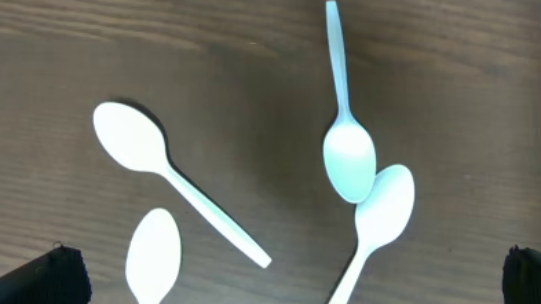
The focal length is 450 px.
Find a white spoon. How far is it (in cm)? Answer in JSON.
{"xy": [156, 245], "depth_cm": 31.2}
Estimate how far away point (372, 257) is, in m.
0.309
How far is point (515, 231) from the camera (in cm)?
31.3
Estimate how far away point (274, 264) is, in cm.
30.8
